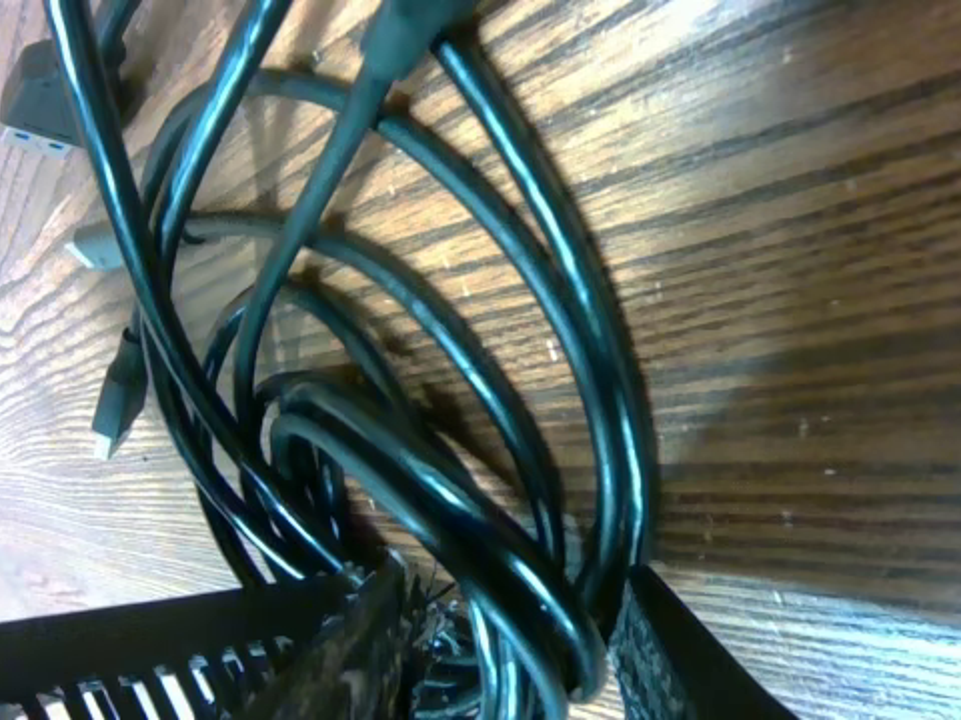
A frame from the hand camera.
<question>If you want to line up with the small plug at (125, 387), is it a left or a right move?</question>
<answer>Left</answer>
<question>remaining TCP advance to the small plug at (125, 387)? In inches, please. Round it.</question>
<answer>Approximately 3 inches</answer>
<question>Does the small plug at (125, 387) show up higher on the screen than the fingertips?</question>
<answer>Yes</answer>
